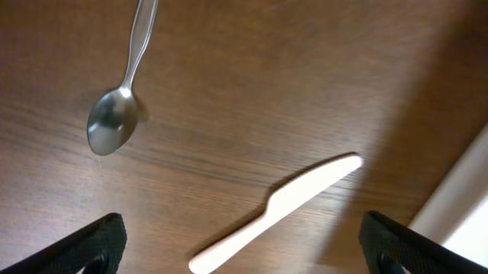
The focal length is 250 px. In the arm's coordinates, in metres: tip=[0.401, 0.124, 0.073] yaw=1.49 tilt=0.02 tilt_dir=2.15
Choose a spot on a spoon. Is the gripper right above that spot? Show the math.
Spoon: at (114, 114)
Spot straight below the gripper: (242, 135)
Offset right in the picture ≈ -0.077 m
Offset up in the picture ≈ 0.020 m
Picture right, in the arm's axes = (cos(yaw), sin(yaw)) = (cos(1.49), sin(1.49)) = (0.081, 0.997)
Picture up, in the arm's axes = (-sin(yaw), cos(yaw)) = (-0.997, 0.081)
Move = offset right · picture right + offset up · picture up = -0.077 · (0.081, 0.997) + 0.020 · (-0.997, 0.081) = (-0.026, -0.075) m
Target = tip + move = (0.401, 0.124) + (-0.026, -0.075) = (0.375, 0.049) m
Length of the move = √((-0.026)² + (-0.075)²) = 0.079 m
Lined up (within 0.02 m)? 0.079 ≥ 0.02, so no
